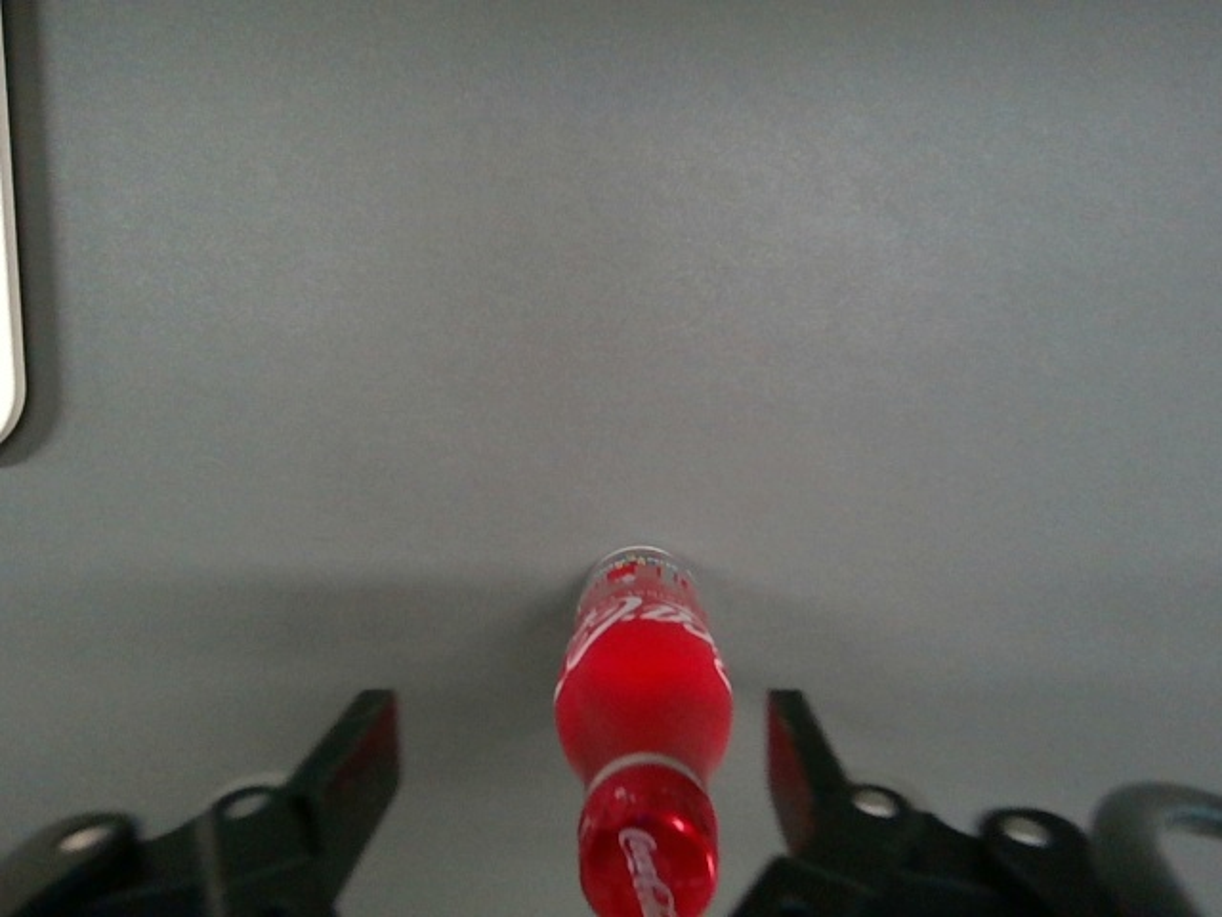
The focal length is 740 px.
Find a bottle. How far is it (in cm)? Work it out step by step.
Pixel: (642, 692)
Edge pixels: (558, 732), (728, 732)
Span in the image = 728 - 558 = 170 px
Real span ≈ 4.5 cm
Depth = focal length * real span / span in the image = 740 * 4.5 / 170 = 19.6 cm
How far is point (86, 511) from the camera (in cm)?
31.9
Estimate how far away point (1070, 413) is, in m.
0.313
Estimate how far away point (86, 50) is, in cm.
30.3
